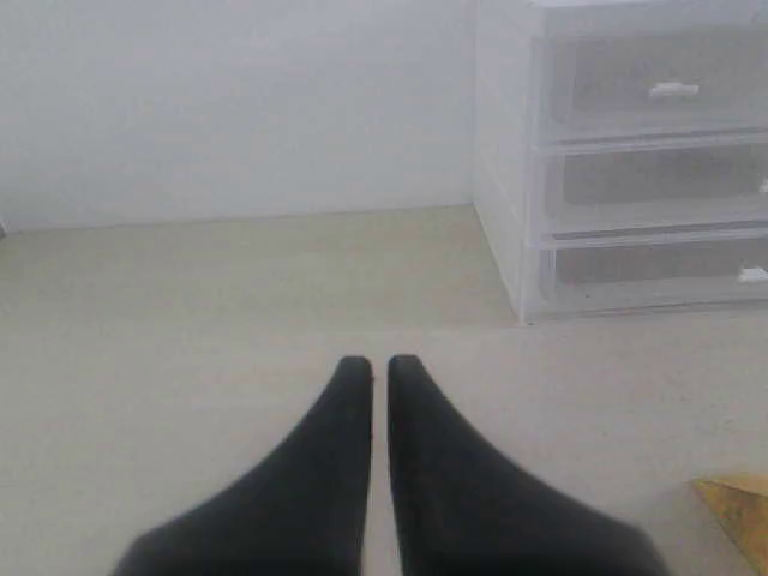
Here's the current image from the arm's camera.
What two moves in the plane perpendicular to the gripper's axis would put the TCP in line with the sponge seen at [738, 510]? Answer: Right 18.3 centimeters, down 15.7 centimeters
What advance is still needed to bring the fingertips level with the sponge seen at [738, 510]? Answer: 14.2 centimeters
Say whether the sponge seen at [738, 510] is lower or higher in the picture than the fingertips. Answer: Lower
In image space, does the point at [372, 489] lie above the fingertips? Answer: No
